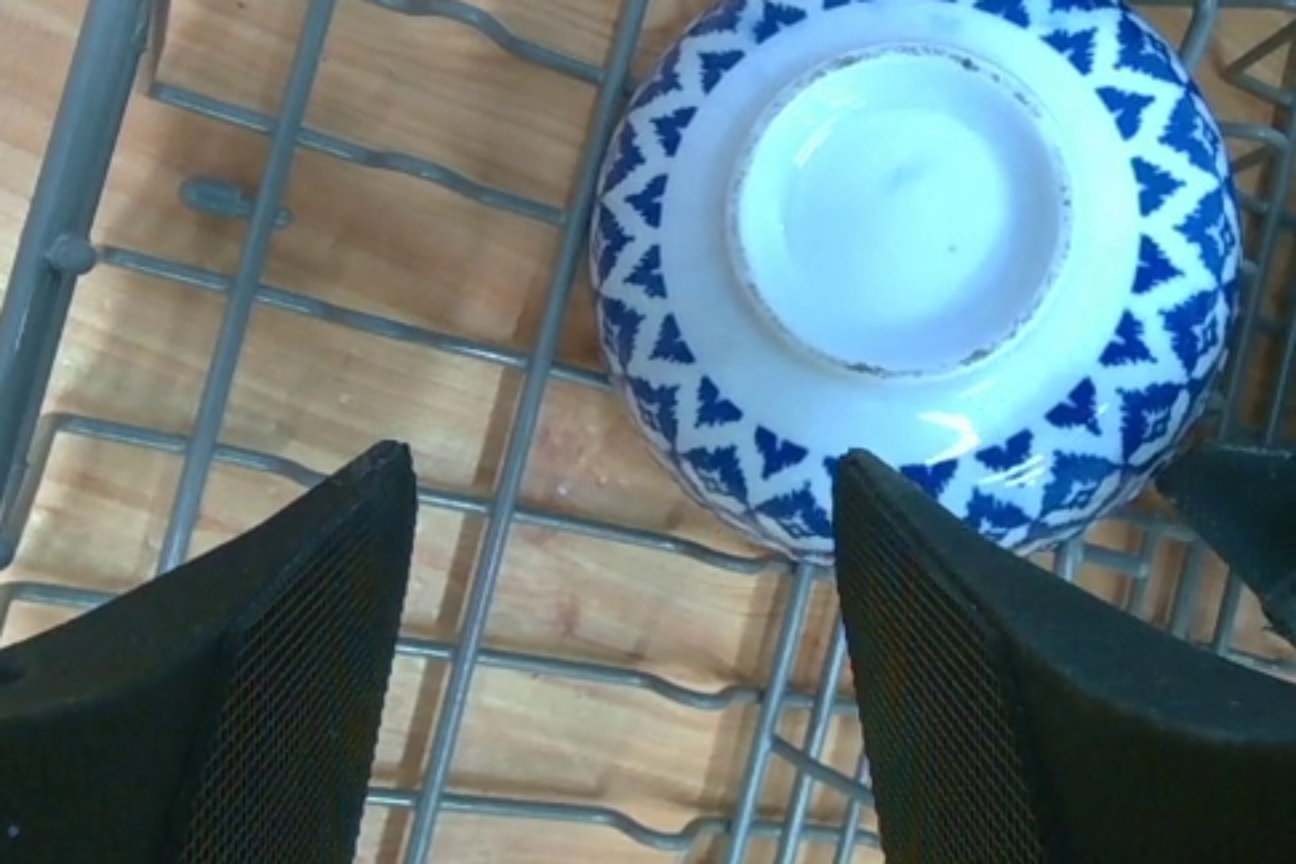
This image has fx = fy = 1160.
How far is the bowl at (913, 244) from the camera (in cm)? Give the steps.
Physical size ≈ 9.6 cm
Opposite edges: (590, 257), (1237, 232)
Apparent size = sqrt((1237 - 590)^2 + (257 - 232)^2) = 647 px
Depth = focal length * physical size / apparent size = 1160 * 9.6 / 647 = 17.2 cm
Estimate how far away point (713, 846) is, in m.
0.25
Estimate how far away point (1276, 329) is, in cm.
30.5
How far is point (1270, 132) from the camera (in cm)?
29.8
